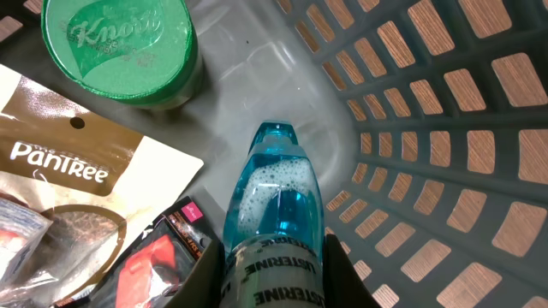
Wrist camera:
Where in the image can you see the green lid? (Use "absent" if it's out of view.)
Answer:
116,43
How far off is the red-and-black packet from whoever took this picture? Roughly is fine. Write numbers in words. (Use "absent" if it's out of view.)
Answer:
Two hundred seven millimetres
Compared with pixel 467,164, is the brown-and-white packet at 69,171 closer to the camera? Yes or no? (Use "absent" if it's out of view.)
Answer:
No
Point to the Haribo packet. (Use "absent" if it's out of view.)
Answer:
absent
